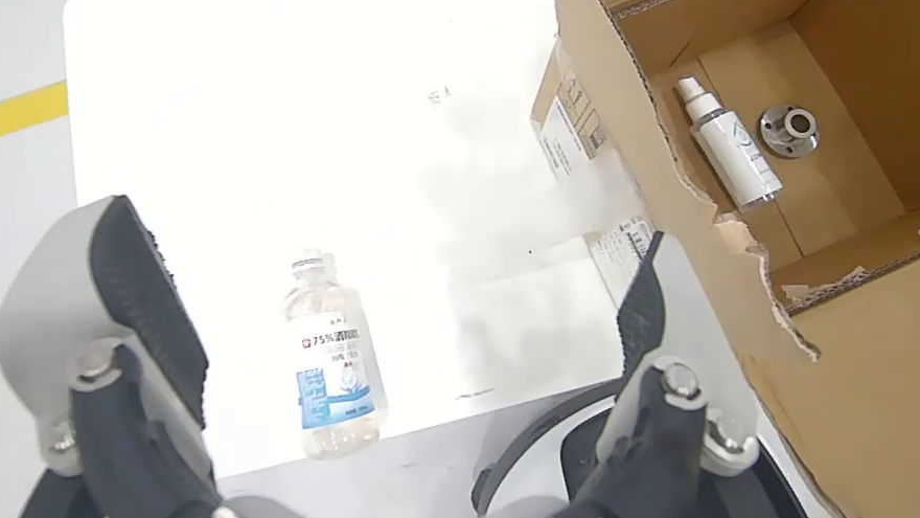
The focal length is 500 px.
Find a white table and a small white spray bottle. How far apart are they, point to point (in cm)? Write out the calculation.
White table: at (250, 54), depth ≈ 54.1 cm
Small white spray bottle: at (726, 143), depth ≈ 44.4 cm
Offset across the image ≈ 47.0 cm
Depth offset = 54.1 - 44.4 = 9.7 cm
Distance = √(offset across the image² + depth offset²) = √(47.0² + 9.7²) = 48.0 cm
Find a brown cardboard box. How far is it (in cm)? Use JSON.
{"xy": [902, 386], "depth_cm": 26.3}
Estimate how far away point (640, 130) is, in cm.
25.9
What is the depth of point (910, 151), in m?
0.422
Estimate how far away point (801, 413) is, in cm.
26.7
